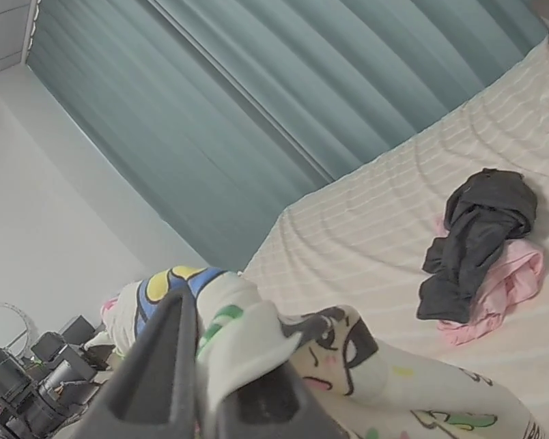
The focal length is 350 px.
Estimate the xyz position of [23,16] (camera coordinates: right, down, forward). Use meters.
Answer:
(-2.108, -1.609, 2.133)

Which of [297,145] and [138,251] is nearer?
[297,145]

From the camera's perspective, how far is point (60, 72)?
2.518 metres

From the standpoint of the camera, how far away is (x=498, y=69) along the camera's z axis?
138.1 centimetres

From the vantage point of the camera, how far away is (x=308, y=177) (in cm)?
216.8

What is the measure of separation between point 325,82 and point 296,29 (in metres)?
0.309

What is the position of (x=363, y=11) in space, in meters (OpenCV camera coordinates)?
(0.443, -0.893, 1.411)

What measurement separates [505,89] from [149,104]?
2139 millimetres

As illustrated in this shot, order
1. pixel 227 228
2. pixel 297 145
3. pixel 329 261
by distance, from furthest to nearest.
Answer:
pixel 227 228, pixel 297 145, pixel 329 261

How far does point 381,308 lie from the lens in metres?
0.920

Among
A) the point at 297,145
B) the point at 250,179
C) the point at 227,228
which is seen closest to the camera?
the point at 297,145

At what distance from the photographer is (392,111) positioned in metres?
1.695

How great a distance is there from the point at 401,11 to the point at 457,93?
45.4 centimetres

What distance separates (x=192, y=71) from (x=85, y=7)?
1.017m

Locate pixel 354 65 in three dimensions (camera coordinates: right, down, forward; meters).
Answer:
(0.408, -0.711, 1.602)

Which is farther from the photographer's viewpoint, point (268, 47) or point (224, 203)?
point (224, 203)

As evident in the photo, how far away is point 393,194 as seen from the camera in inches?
50.81

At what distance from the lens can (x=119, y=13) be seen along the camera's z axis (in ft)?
6.178

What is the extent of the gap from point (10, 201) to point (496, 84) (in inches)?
135.99

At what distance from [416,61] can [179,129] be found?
1.589 meters

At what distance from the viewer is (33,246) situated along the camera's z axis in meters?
2.651

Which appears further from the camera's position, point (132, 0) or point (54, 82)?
point (54, 82)

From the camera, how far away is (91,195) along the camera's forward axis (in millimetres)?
2812
